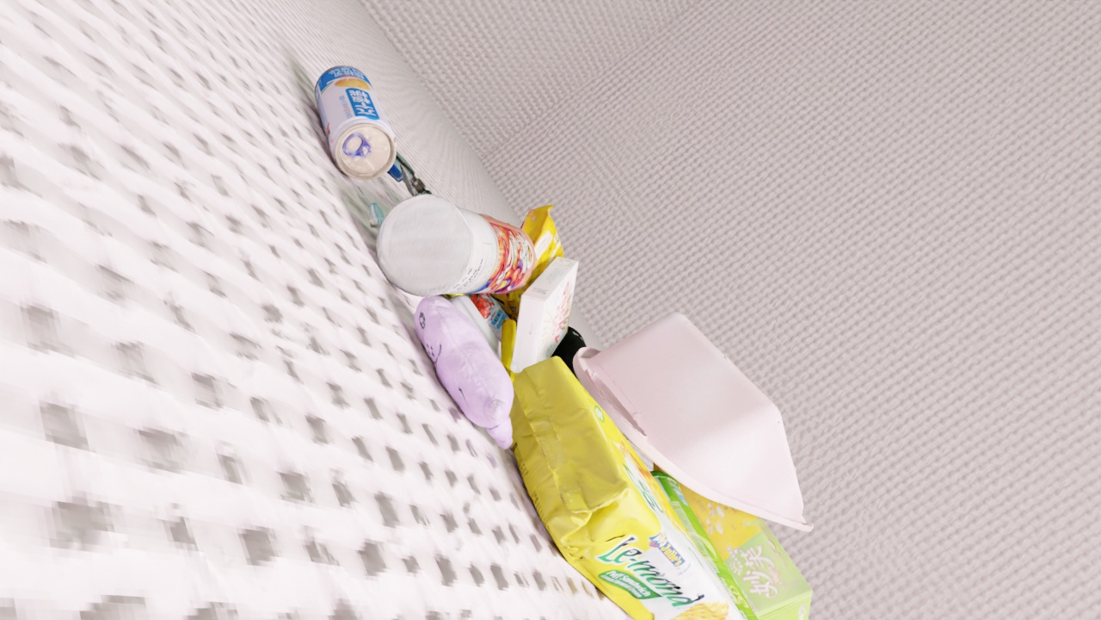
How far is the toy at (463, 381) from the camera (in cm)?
51.3
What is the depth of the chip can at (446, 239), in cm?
65.1
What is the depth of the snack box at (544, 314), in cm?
80.5
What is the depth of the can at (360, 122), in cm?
68.1
